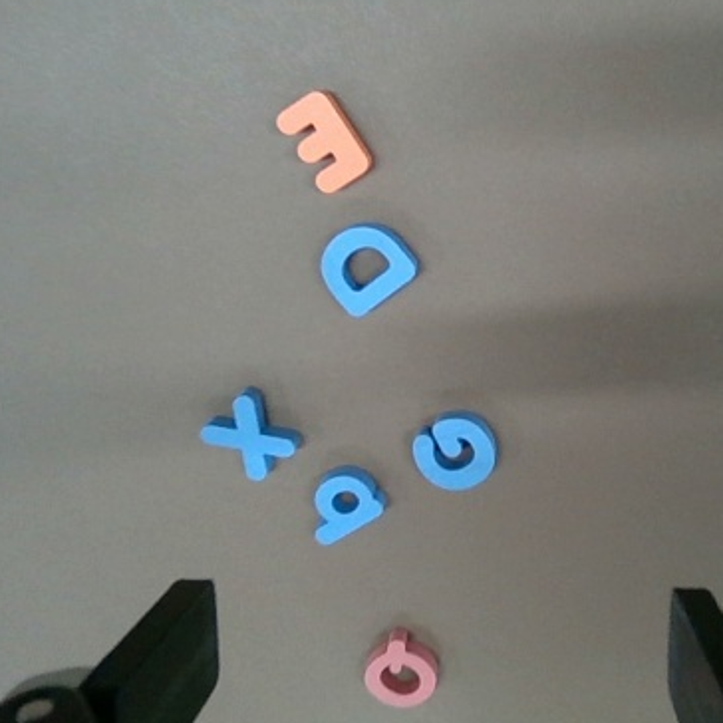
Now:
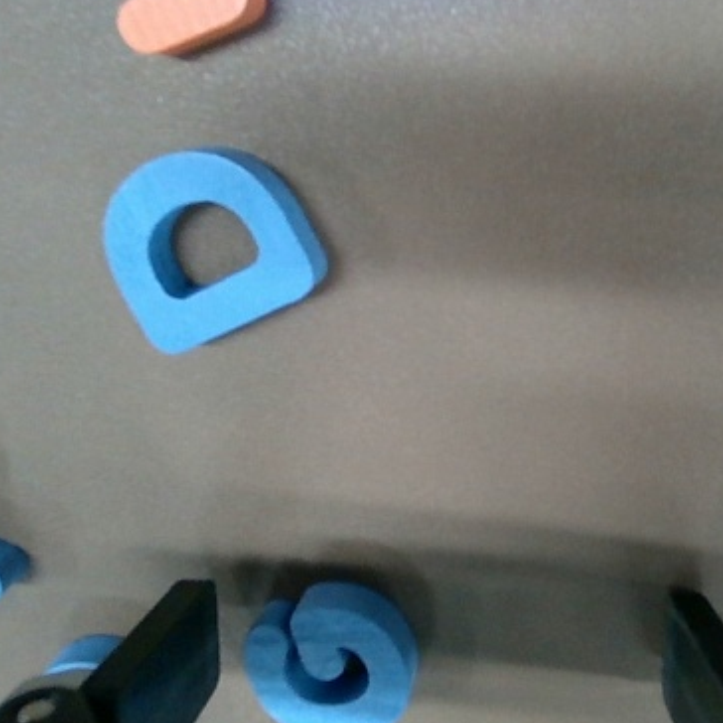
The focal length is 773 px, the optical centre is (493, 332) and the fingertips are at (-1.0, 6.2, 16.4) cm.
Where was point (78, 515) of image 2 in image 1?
[321, 408]
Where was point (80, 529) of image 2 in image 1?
[323, 415]
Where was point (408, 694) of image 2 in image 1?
[494, 454]
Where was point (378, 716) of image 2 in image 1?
[482, 468]
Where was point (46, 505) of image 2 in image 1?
[306, 406]
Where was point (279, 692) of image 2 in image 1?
[433, 468]
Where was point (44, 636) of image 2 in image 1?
[312, 473]
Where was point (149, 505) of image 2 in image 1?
[356, 394]
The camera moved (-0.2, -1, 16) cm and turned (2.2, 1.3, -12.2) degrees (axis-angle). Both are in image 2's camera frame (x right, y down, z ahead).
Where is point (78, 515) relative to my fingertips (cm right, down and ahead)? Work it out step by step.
Same point in image 1: (321, 408)
Lens distortion: small
With the camera's turn undone = (321, 408) rotated by (-2.2, -1.3, 12.2) degrees = (286, 398)
Shift in x = 286 - 78 = 208 px
Pixels from centre = 286 - 493 = -207 px
Depth = (focal length × move right - pixels from centre × move ahead) / shift = (773 × (-0.2) - (-207) × 16) / 208 = (-154.6 - (-3312)) / 208 = 3157.4 / 208 = 15.2 cm
Right of the camera = (x - centre x) × depth / focal length = (78 - 493) × 15.2 / 773 = -8.2 cm
Down from the camera = (y - centre y) × depth / focal length = (515 - 332) × 15.2 / 773 = 3.6 cm
From the fingertips = (right, down, depth) - fingertips = (-8.2, 3.6, 15.2) - (-1.0, 6.2, 16.4) = (-7.2, -2.6, -1.2) cm
Between the fingers? no
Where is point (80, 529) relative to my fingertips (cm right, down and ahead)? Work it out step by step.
Same point in image 1: (323, 415)
Lens distortion: small
With the camera's turn undone = (323, 415) rotated by (-2.2, -1.3, 12.2) degrees = (287, 405)
Shift in x = 287 - 80 = 207 px
Pixels from centre = 287 - 493 = -206 px
Depth = (focal length × move right - pixels from centre × move ahead) / shift = (773 × (-0.2) - (-206) × 16) / 207 = (-154.6 - (-3296)) / 207 = 3141.4 / 207 = 15.2 cm
Right of the camera = (x - centre x) × depth / focal length = (80 - 493) × 15.2 / 773 = -8.1 cm
Down from the camera = (y - centre y) × depth / focal length = (529 - 332) × 15.2 / 773 = 3.9 cm
From the fingertips = (right, down, depth) - fingertips = (-8.1, 3.9, 15.2) - (-1.0, 6.2, 16.4) = (-7.1, -2.3, -1.2) cm
Between the fingers? no
